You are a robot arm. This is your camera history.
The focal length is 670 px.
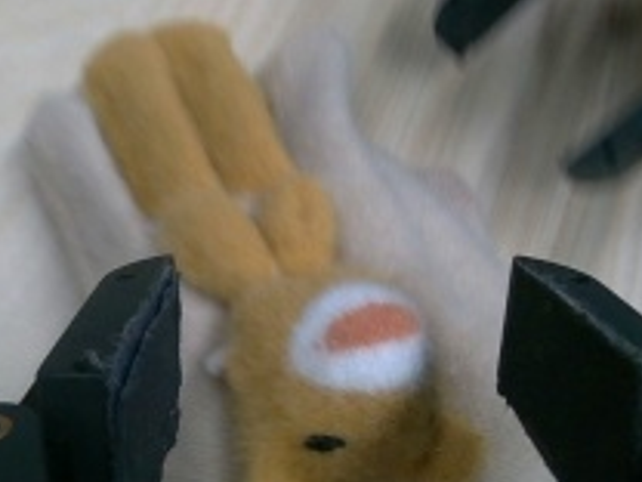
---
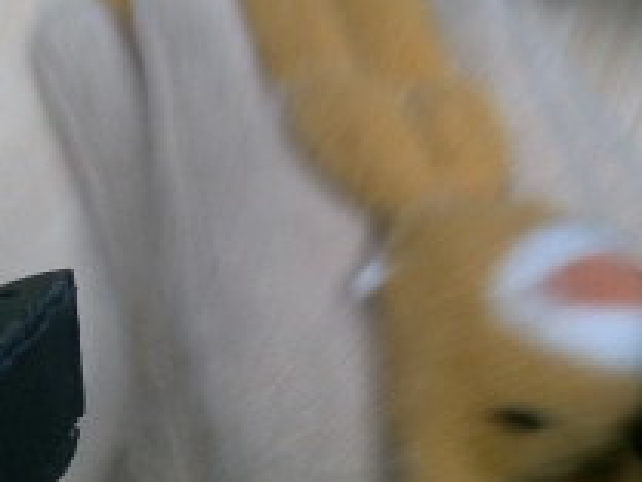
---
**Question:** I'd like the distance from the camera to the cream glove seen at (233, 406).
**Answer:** 9.7 centimetres.

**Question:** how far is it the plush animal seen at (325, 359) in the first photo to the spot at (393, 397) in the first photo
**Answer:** 1.5 centimetres.

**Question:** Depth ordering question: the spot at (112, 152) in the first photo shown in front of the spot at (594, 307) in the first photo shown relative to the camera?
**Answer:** No.

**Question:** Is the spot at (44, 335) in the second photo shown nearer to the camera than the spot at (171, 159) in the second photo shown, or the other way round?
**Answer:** The spot at (44, 335) in the second photo shown.

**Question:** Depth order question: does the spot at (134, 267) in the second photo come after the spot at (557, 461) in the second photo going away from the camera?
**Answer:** Yes.

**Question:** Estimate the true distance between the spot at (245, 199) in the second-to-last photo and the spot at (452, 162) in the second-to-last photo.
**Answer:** 7.3 centimetres.

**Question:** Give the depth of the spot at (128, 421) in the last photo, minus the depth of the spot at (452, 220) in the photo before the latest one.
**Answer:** -7.7 centimetres.

